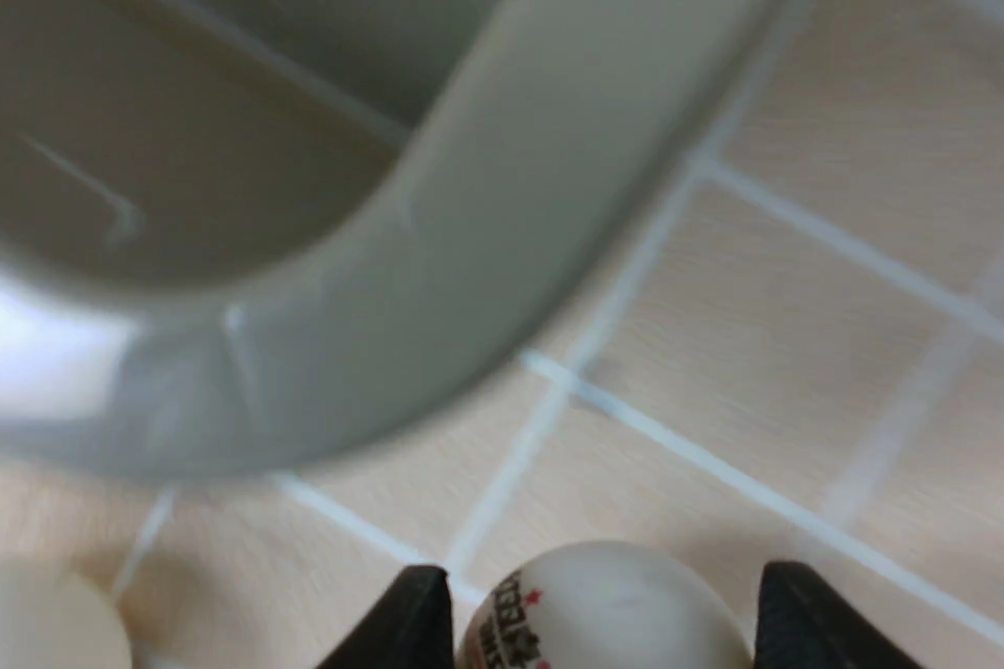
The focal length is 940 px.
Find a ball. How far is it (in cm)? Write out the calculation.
Pixel: (604, 650)
Edge pixels: (460, 644), (746, 644)
Apparent size = 746 − 460 = 286 px
Physical size ≈ 3.4 cm
Distance from the camera = focal length × physical size ÷ apparent size = 940 × 3.4 ÷ 286 = 11.2 cm
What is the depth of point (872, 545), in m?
0.145
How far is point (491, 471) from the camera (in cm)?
15.1
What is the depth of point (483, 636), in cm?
10.9
